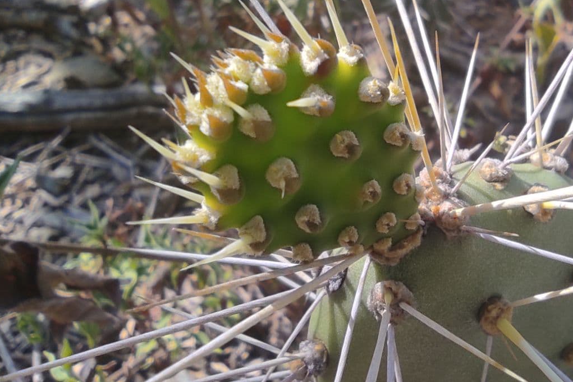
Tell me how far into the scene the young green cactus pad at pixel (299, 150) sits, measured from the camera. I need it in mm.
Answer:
155 millimetres
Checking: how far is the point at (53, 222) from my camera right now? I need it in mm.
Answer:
326 millimetres
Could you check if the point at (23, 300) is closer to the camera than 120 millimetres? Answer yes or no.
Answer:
no
